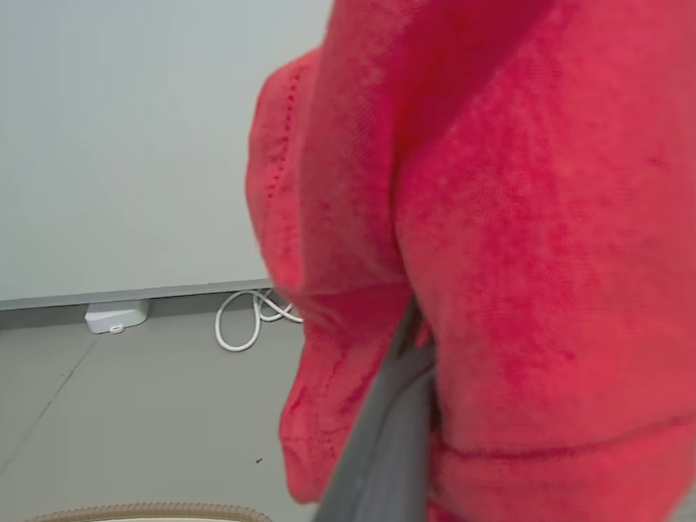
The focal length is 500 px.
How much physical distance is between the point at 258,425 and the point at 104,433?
0.22 metres

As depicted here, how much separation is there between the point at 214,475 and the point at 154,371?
0.801ft

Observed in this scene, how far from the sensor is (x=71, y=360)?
91.8 centimetres

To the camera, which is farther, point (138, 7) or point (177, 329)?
point (177, 329)

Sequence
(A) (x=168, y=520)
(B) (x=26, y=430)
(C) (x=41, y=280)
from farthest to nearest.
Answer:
(C) (x=41, y=280), (B) (x=26, y=430), (A) (x=168, y=520)

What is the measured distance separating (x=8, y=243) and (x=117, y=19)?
42.3 cm

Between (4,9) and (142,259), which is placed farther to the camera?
(142,259)

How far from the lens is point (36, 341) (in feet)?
3.20

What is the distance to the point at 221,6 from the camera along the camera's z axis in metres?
0.64

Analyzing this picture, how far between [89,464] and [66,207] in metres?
0.37

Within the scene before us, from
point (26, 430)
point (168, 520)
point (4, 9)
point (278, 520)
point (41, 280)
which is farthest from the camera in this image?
point (41, 280)

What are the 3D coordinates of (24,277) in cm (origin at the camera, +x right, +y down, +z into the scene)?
(-51.9, 2.6, 92.1)

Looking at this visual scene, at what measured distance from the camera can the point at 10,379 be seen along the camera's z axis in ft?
2.97

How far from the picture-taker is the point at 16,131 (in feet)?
2.51

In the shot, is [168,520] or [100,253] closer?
[168,520]

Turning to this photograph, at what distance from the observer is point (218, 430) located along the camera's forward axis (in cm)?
74.1

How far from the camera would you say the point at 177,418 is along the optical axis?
0.77 metres

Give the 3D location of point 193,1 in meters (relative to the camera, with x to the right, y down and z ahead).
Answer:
(-0.184, -0.315, 0.642)

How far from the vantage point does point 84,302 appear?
0.94 metres

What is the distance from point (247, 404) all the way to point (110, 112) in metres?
0.45

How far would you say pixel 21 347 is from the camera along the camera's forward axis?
0.97 m

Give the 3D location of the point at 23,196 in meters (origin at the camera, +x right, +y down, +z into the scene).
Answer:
(-0.469, -0.095, 0.829)

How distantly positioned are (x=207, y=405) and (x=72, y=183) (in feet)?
1.24
